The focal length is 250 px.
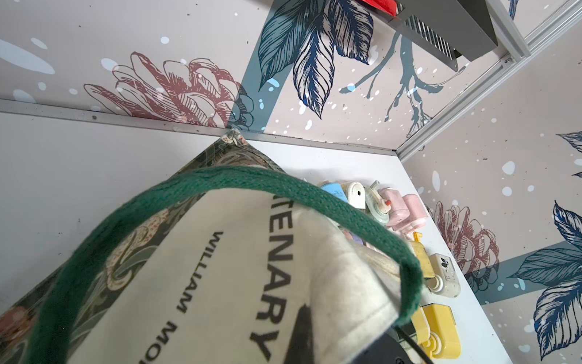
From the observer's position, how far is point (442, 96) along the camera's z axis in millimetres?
695

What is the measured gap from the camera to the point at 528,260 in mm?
598

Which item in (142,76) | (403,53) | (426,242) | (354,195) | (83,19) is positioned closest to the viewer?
(83,19)

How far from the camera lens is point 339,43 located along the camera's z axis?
0.459 meters

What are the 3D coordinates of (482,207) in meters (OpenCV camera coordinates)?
(0.574, 0.071, 0.685)

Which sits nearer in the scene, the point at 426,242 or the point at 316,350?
the point at 316,350

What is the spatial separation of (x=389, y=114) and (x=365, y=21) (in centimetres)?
31.8

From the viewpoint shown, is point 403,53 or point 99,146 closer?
point 99,146

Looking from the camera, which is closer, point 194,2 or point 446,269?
point 194,2

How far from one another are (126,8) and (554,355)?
3.556ft

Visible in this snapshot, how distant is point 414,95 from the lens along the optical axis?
2.166 feet

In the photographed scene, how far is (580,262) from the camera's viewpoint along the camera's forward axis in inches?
20.31

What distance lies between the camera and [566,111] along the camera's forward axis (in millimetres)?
531

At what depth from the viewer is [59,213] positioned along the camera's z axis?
31.1 centimetres

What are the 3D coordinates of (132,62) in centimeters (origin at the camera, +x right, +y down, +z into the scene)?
(-22.9, -16.3, 37.9)

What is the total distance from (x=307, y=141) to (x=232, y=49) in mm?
294

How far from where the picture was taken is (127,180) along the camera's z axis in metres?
0.366

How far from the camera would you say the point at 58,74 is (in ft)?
1.191

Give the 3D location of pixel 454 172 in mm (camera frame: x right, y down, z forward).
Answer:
(531, -28, 750)

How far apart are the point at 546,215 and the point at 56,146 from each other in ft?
3.228

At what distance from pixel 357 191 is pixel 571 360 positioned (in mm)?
666

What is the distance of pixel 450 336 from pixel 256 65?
59.8cm

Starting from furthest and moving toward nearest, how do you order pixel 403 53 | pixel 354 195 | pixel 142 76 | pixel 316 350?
1. pixel 403 53
2. pixel 354 195
3. pixel 142 76
4. pixel 316 350
